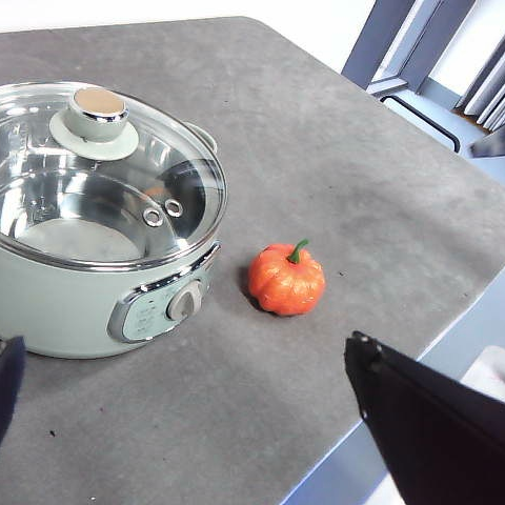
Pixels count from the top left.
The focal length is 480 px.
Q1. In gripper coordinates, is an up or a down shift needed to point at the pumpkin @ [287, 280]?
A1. Shift down.

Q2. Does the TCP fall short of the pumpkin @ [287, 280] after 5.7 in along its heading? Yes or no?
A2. yes

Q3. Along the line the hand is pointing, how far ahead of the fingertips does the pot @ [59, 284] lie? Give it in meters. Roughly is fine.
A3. That'd be 0.19 m.

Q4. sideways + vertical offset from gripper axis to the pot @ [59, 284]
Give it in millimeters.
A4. Go 90 mm left and 67 mm down.

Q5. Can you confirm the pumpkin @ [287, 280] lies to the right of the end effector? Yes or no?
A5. yes

